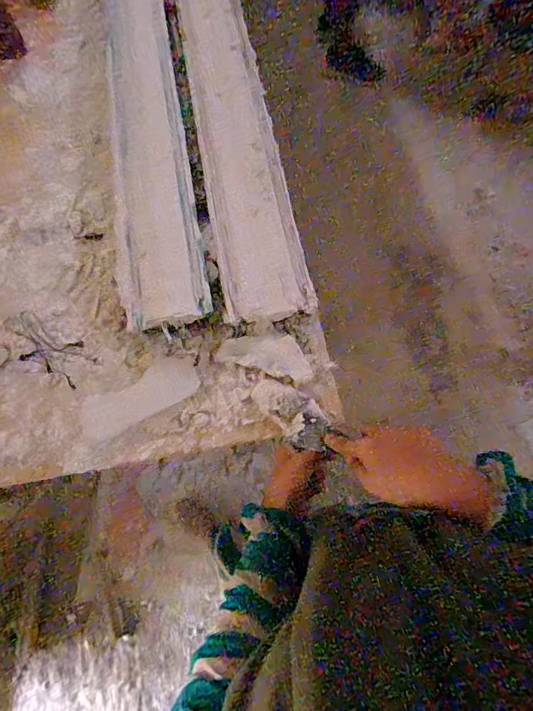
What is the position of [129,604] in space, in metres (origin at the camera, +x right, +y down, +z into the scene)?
(-0.370, 0.674, 1.144)

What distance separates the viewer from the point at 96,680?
108.3cm

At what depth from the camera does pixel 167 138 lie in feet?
2.121

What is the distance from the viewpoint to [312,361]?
0.553m

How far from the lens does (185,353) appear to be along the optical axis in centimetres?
54.7

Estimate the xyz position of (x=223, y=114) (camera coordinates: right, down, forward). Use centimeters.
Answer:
(-7.0, -38.9, 68.1)

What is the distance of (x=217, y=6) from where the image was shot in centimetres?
77.6

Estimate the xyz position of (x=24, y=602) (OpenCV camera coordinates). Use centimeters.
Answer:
(-64.3, 65.7, 112.2)

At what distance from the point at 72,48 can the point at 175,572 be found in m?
1.254

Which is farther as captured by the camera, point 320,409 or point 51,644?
point 51,644

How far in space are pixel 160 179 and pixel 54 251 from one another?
0.195 meters

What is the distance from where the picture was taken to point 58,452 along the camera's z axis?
0.524 meters

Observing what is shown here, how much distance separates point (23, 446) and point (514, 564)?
0.535m

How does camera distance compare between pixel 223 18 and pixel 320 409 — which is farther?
pixel 223 18

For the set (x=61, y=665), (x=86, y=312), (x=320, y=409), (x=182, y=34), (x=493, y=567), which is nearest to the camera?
(x=493, y=567)

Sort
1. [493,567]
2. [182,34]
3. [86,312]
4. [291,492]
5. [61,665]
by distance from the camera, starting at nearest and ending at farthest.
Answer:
[493,567] < [291,492] < [86,312] < [182,34] < [61,665]

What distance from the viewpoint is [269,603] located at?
383mm

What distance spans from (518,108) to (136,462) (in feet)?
1.689

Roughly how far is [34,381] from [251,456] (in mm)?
306

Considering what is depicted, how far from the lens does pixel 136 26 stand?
74.1 centimetres

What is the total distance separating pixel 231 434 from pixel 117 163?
0.439 m

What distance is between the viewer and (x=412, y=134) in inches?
15.45

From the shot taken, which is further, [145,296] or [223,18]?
[223,18]
